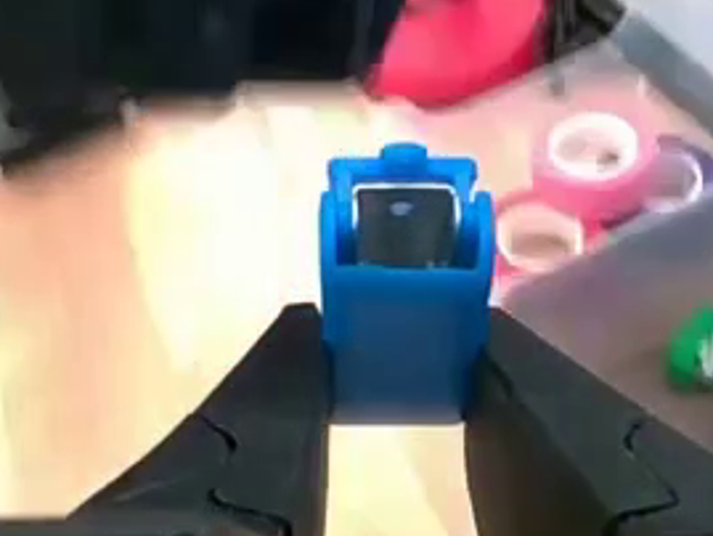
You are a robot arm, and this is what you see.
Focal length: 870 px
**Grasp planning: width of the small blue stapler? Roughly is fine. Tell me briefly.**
About 0.02 metres, judging by the image.

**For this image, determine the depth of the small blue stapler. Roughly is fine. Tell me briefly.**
Estimated at 0.09 metres.

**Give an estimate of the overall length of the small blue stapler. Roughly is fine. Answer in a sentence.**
My estimate is 0.03 metres.

